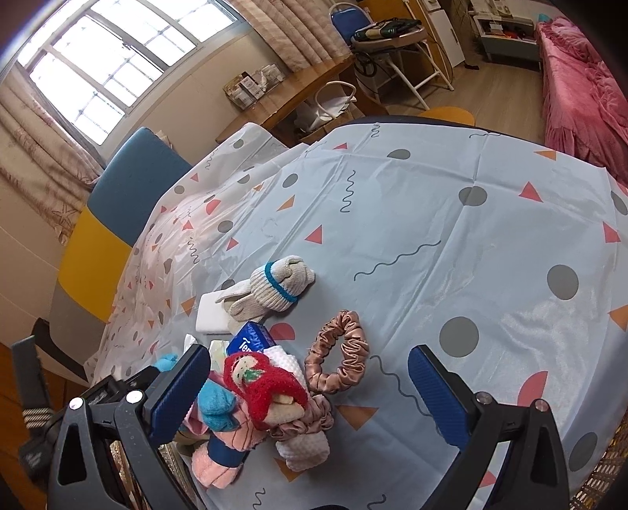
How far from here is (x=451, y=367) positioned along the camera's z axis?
141 millimetres

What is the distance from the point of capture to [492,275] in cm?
14.9

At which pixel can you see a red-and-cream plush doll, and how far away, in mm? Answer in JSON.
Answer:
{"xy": [263, 388], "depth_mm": 125}

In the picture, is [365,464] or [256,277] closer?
[365,464]

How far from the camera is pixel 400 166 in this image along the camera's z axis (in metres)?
0.254

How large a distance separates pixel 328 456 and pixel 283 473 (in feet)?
0.172

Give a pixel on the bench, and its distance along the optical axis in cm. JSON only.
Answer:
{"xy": [451, 220], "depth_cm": 18.9}

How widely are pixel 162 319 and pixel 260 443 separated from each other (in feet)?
1.242

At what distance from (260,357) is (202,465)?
160 mm

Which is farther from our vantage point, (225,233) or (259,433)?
(225,233)

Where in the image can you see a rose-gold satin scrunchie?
(342, 361)

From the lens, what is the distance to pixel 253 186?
461 mm

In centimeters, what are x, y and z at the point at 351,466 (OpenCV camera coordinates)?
(3.4, 15.1, 14.2)

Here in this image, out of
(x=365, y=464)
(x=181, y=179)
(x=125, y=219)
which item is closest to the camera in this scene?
(x=365, y=464)

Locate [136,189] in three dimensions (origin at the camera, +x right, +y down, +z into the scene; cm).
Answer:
(-62.6, -30.7, 67.3)

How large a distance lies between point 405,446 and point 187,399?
0.148 metres

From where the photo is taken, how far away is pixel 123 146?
0.617 m

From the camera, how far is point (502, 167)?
0.172 meters

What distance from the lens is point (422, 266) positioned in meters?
0.190

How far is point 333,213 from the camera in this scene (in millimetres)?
284
